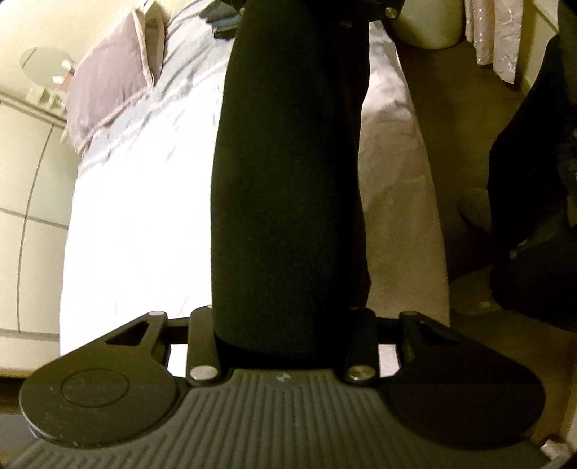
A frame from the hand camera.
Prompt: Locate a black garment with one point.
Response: [289, 180]

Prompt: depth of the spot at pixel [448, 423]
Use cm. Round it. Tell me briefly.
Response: 4 cm.

